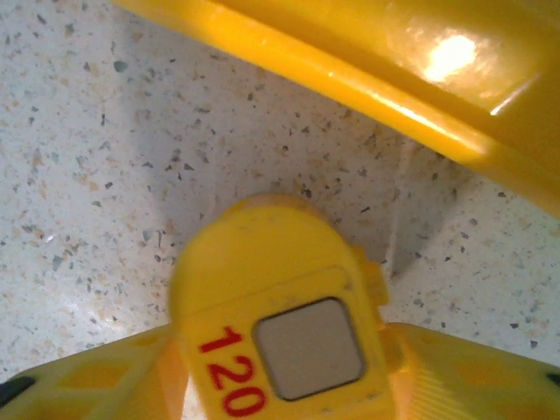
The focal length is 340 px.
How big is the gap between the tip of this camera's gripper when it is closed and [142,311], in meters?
0.04

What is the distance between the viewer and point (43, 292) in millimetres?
98

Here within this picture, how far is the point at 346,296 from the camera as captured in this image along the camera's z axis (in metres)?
0.07

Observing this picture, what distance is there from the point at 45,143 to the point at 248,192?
0.06 m

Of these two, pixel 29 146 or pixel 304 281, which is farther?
pixel 29 146

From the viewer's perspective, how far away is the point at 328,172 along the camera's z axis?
93 mm

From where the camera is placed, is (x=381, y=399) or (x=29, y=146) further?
(x=29, y=146)

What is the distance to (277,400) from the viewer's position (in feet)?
0.22

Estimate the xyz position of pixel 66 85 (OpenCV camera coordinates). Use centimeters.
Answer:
(-5.7, -3.4, 9.0)

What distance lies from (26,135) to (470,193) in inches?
4.81

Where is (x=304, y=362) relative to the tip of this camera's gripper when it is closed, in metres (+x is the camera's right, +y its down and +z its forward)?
(0.003, -0.006, -0.027)

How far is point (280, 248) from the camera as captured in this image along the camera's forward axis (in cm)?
6.4

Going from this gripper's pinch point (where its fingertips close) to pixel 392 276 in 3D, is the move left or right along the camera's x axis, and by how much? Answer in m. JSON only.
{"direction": "right", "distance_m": 0.030}

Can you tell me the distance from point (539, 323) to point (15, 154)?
156 millimetres

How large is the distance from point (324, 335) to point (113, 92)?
0.264ft

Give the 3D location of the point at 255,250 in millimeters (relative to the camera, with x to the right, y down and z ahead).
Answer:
(-5, 7, 64)

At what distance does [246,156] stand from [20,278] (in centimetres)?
7.4

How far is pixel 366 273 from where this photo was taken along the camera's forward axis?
0.07m

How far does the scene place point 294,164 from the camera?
0.09m

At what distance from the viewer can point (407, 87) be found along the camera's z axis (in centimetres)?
5.6

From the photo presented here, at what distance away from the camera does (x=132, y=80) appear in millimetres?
90

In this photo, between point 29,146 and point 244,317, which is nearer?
point 244,317

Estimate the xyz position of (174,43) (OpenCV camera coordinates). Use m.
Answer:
(-0.028, -0.044, 0.088)

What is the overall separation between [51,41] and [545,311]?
156 mm
